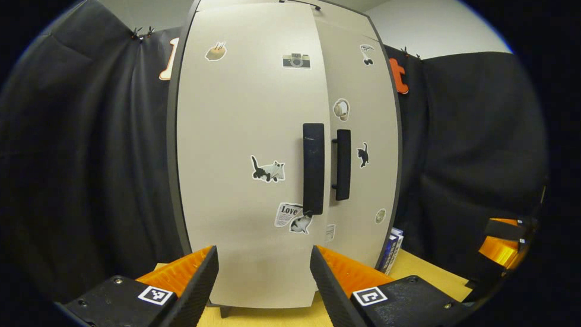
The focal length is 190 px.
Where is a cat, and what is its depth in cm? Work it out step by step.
Location: (267, 168)
Edge pixels: (252, 167), (285, 175)
Span in pixels = sqrt((285 - 252)**2 + (175 - 167)**2) = 34 px
Physical span ~ 4.5 cm
Depth = focal length * physical span / span in pixels = 190 * 4.5 / 34 = 25.1 cm
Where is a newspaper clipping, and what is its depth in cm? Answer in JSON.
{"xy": [290, 216], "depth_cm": 26.0}
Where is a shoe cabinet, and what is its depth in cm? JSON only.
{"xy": [284, 146], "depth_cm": 24.9}
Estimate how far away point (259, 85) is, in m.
0.237
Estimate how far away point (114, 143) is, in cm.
55.7
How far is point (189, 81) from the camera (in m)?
0.237
